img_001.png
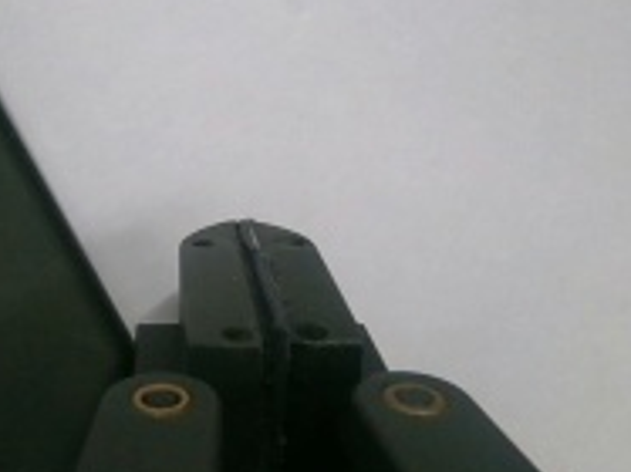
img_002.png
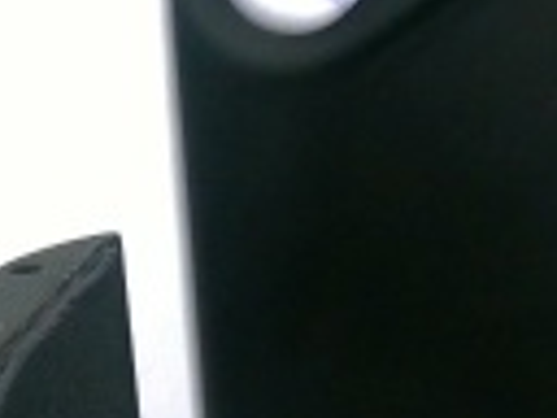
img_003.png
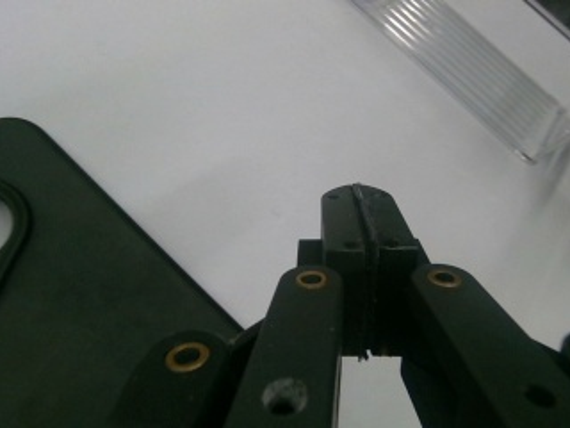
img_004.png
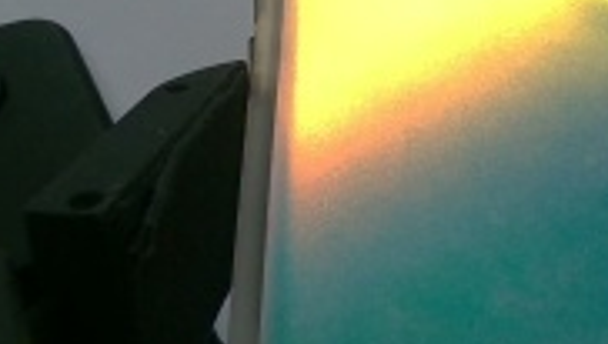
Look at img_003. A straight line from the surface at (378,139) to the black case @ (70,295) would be 16.9 cm long.
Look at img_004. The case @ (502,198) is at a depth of 8.1 cm.
